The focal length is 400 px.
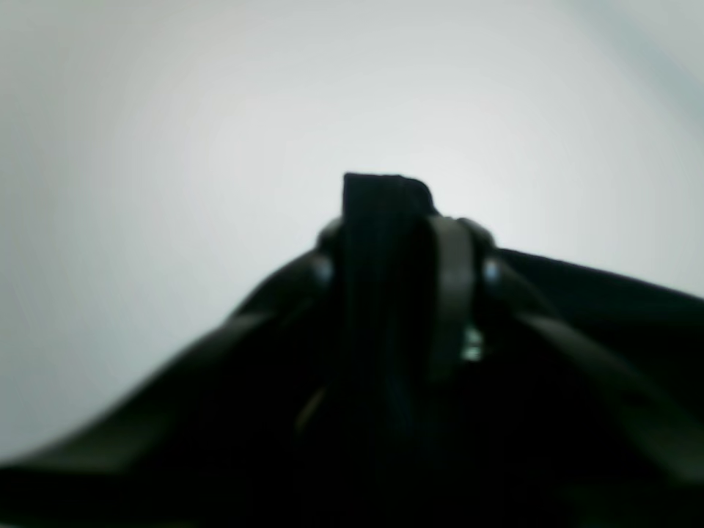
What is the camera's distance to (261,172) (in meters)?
0.139

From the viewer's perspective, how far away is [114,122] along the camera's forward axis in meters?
0.152

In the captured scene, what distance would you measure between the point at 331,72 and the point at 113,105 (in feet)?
0.262

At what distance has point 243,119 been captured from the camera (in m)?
0.146

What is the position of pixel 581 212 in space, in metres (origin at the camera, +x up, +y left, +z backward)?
(0.017, -0.074, -0.121)

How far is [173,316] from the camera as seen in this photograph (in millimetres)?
129

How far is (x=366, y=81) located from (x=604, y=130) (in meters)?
0.084

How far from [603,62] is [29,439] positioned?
0.726 ft

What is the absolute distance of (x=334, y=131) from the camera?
0.459 feet

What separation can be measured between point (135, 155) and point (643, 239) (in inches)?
6.75

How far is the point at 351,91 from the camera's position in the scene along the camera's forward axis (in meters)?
0.144

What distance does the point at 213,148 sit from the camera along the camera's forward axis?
0.472ft

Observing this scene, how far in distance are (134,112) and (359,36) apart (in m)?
0.086

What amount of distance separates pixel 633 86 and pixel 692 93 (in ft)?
0.067

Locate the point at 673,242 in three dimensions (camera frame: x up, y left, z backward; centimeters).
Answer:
(0.7, -10.0, -11.4)

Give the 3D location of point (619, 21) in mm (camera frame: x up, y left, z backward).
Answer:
(90, -99, -138)

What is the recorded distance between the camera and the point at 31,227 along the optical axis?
0.144 meters

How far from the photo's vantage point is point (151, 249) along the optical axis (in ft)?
0.446
